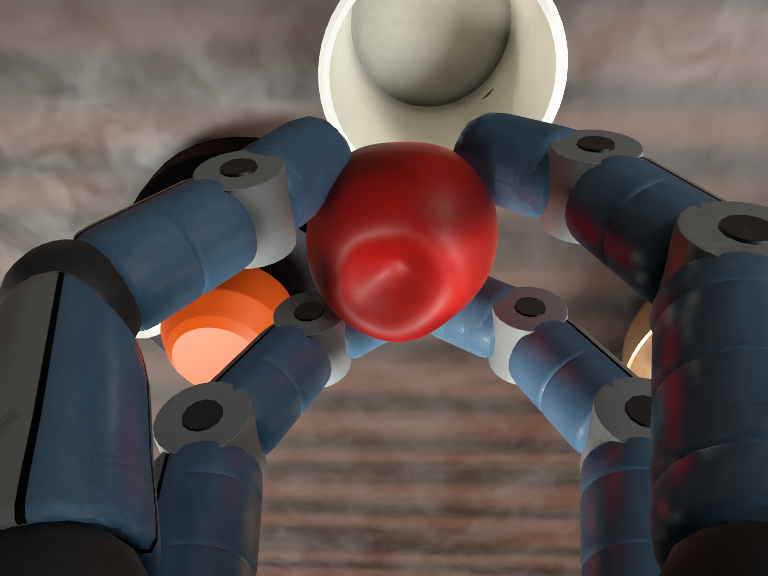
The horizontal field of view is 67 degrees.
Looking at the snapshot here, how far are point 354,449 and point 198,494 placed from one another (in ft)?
1.337

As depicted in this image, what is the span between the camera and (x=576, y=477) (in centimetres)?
50.0

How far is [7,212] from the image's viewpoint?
355mm

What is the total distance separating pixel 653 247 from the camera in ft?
0.273

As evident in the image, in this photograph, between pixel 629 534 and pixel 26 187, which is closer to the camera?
pixel 629 534

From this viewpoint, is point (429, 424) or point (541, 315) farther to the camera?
point (429, 424)

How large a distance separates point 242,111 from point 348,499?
362 mm

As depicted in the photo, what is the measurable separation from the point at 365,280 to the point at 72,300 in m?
0.057

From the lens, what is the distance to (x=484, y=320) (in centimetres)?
12.7

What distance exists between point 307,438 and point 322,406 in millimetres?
42

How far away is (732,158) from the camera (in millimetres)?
324

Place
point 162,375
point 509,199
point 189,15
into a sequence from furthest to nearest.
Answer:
point 162,375, point 189,15, point 509,199

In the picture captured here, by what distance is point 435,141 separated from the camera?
0.882ft

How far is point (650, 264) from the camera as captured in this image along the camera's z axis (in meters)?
0.084

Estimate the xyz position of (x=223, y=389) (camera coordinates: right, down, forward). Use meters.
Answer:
(-0.030, 0.019, 0.109)

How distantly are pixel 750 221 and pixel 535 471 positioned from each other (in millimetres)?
459

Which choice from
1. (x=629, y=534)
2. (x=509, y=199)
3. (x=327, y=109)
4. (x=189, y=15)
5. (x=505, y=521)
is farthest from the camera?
(x=505, y=521)

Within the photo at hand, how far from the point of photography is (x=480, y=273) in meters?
0.113

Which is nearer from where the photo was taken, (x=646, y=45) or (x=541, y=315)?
(x=541, y=315)

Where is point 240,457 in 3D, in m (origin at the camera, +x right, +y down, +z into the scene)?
(-0.025, 0.029, 0.099)

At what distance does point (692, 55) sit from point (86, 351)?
32.2cm

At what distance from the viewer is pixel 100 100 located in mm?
312

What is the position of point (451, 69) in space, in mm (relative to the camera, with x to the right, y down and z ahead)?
(34, -111, 293)
